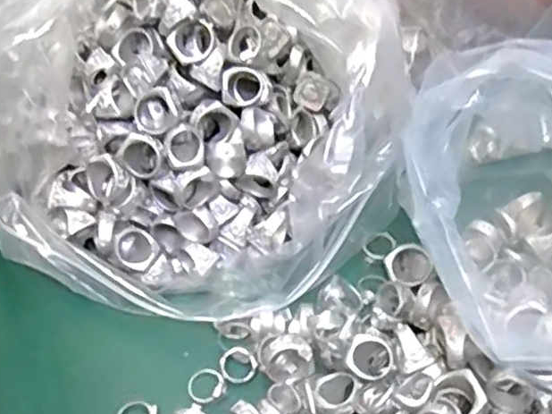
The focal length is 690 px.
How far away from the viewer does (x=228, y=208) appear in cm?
42.9

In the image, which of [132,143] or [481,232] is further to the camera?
[481,232]

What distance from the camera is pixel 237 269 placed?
0.43 meters

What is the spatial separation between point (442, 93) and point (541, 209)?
0.17 meters

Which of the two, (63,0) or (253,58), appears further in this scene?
(253,58)

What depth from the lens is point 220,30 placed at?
17.48 inches

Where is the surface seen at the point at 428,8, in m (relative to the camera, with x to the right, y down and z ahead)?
(0.115, -0.151, 0.550)

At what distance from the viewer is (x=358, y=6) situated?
1.159 feet

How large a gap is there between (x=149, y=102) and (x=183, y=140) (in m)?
0.03

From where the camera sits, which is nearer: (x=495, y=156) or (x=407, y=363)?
(x=407, y=363)

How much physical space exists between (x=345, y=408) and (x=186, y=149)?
0.18m

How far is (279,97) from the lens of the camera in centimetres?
45.6

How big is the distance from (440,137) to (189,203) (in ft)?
0.51

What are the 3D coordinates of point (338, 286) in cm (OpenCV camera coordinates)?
(3.6, 4.8, 41.6)

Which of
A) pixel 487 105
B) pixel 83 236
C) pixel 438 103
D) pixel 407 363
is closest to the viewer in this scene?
pixel 438 103

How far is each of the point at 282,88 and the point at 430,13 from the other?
0.15 metres

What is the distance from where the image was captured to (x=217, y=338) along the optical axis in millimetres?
405

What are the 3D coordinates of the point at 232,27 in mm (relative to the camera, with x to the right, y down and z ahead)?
(-29, -114, 448)

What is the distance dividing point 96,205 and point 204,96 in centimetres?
9.4

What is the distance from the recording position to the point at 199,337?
0.41 meters

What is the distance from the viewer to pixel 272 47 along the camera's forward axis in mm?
444

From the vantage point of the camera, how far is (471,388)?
1.132 ft

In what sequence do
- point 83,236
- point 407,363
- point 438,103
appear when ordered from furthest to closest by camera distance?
point 83,236
point 407,363
point 438,103
